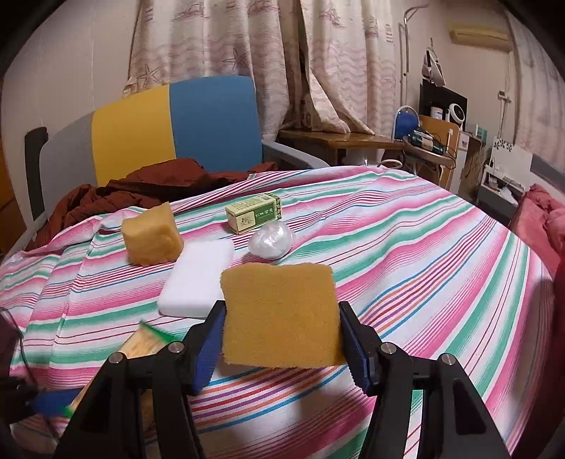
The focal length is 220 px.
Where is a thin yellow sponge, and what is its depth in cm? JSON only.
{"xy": [281, 316], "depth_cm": 10.3}
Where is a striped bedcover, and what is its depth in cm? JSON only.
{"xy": [424, 265], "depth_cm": 20.9}
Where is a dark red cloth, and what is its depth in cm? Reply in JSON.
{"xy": [152, 187], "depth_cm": 40.7}
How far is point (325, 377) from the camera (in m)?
0.12
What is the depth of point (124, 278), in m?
0.20
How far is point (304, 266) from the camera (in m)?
0.12
